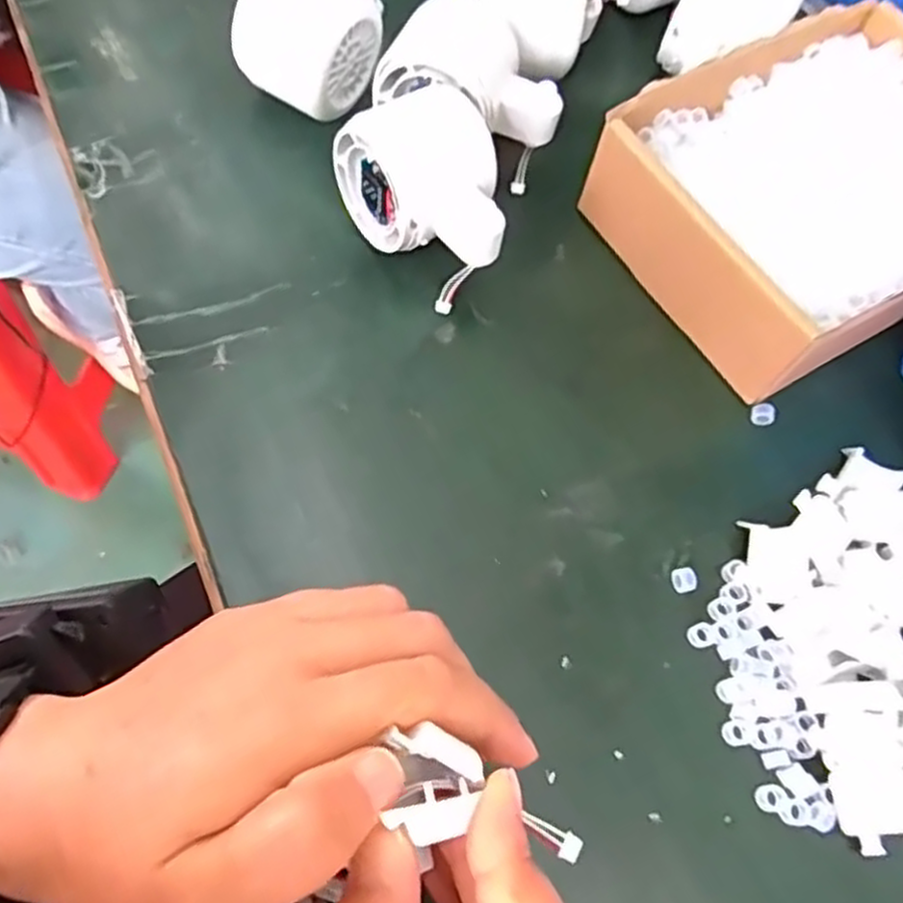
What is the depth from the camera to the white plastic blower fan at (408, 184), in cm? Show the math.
Edge pixels: (352, 115), (497, 258)
Real size across the line of sight ~ 9.0 cm
Size in pixels = sqrt((497 - 352)**2 + (258 - 115)**2) = 204 px
Focal length ~ 760 px
Depth = focal length * real size / size in pixels = 760 * 9.0 / 204 = 33.5 cm
